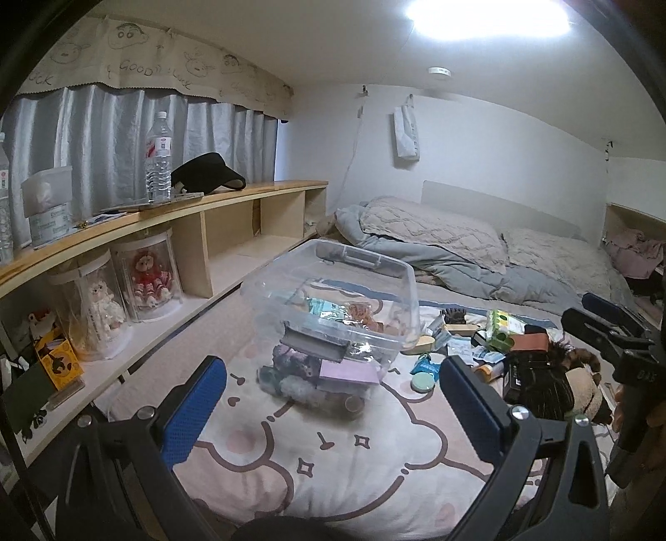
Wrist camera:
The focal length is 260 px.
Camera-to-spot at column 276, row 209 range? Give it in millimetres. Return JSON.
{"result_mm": 1245}

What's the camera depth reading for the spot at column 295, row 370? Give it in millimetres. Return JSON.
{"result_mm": 425}

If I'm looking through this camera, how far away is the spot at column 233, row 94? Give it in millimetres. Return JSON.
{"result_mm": 844}

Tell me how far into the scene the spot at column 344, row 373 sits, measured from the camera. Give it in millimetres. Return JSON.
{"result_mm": 393}

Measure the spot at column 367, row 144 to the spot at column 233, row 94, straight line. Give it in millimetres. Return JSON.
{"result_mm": 790}

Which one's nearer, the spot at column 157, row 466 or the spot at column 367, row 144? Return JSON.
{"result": "spot at column 157, row 466"}

